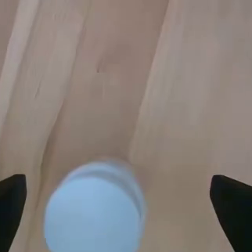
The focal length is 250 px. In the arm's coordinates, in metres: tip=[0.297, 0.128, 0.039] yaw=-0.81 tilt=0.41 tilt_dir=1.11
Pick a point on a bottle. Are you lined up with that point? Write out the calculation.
Bottle: pixel (94, 225)
Spot straight below the gripper: (120, 187)
Offset right in the image ≈ -0.007 m
Offset up in the image ≈ -0.010 m
Image right, in the arm's axes = (cos(yaw), sin(yaw)) = (cos(-0.81), sin(-0.81)) = (0.689, -0.724)
Image up, in the arm's axes = (-sin(yaw), cos(yaw)) = (0.724, 0.689)
Move = offset right · image right + offset up · image up = -0.007 · (0.689, -0.724) + (-0.010) · (0.724, 0.689) = (-0.012, -0.002) m
New position = tip + move = (0.297, 0.128) + (-0.012, -0.002) = (0.285, 0.126) m
Length of the move = √((-0.012)² + (-0.002)²) = 0.012 m
Lined up (within 0.02 m)? 0.012 < 0.02, so yes
